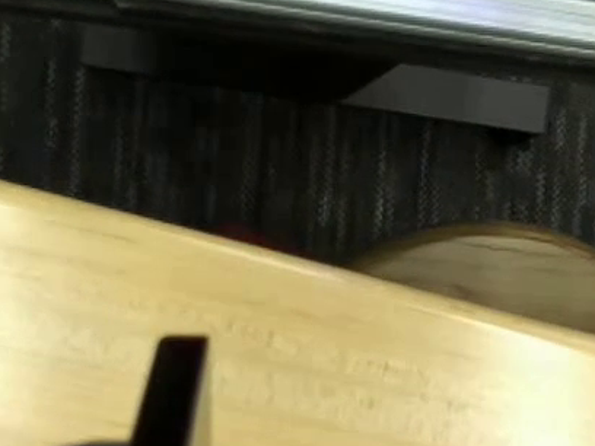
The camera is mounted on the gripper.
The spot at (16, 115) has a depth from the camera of 136 cm.
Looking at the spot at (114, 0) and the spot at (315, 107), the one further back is the spot at (315, 107).
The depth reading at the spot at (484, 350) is 39 cm.
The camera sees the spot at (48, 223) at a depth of 37 cm.
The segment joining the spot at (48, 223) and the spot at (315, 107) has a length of 105 cm.
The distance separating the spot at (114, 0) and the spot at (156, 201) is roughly 102 cm.
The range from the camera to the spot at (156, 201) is 138 cm.
